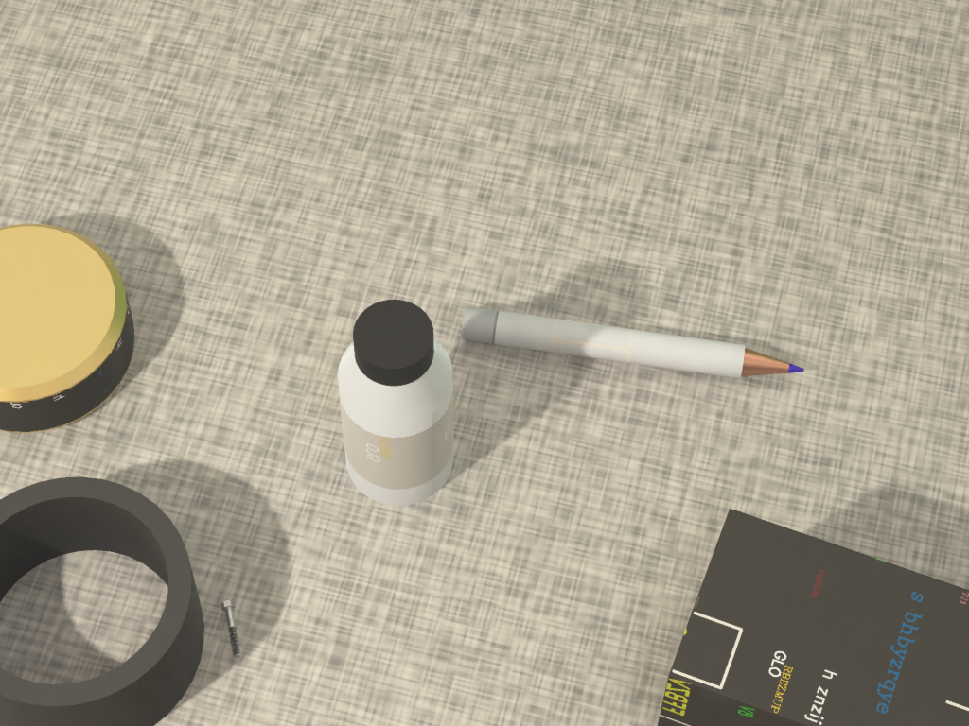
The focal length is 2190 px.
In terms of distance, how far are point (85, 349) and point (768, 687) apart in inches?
12.10

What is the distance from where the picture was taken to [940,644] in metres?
0.782

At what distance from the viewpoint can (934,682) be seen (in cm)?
77.4

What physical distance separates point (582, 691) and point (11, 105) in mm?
375

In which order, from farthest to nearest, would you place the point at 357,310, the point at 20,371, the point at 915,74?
the point at 915,74
the point at 357,310
the point at 20,371

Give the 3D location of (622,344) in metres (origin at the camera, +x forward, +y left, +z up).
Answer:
(0.911, -0.057, 0.008)

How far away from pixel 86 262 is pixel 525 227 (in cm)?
19.0

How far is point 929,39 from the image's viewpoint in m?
1.010

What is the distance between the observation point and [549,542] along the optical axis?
2.889 ft

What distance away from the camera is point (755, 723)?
782mm

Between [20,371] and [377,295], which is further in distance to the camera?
[377,295]

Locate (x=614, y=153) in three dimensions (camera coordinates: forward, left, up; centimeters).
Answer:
(97.6, -5.8, 9.3)

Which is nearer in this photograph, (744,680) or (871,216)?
(744,680)

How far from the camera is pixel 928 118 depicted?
98.7cm

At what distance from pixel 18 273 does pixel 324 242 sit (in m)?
0.133

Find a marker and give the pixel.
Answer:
(618, 344)

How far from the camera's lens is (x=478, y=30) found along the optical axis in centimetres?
101.0

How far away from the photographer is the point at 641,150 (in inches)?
38.46
